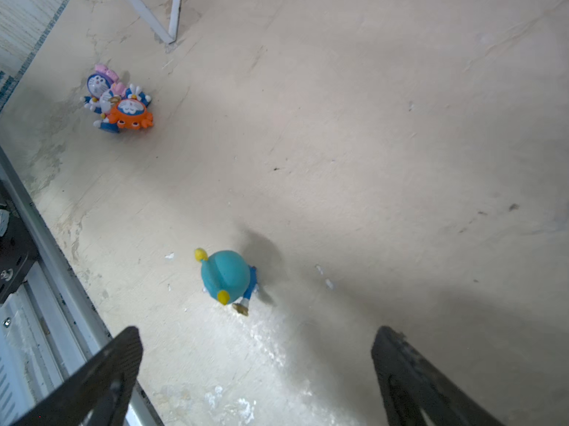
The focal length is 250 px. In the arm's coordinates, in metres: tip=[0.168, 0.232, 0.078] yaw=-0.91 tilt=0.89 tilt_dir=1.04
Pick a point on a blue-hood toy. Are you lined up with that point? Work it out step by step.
Blue-hood toy: pixel (226, 278)
Where the gripper would land if lowered straight down: (301, 325)
Error right in the picture: about -0.029 m
Error up in the picture: about 0.024 m
Picture right, in the arm's axes = (cos(yaw), sin(yaw)) = (cos(-0.91), sin(-0.91)) = (0.614, -0.790)
Picture up, in the arm's axes = (-sin(yaw), cos(yaw)) = (0.790, 0.614)
Move = error right * picture right + error up * picture up = -0.029 * (0.614, -0.790) + 0.024 * (0.790, 0.614) = (0.001, 0.038) m
Goal = tip + move = (0.168, 0.232) + (0.001, 0.038) = (0.169, 0.270) m
Length of the move = sqrt(0.001^2 + 0.038^2) = 0.038 m
Lined up (within 0.02 m)? 0.038 >= 0.02, so no
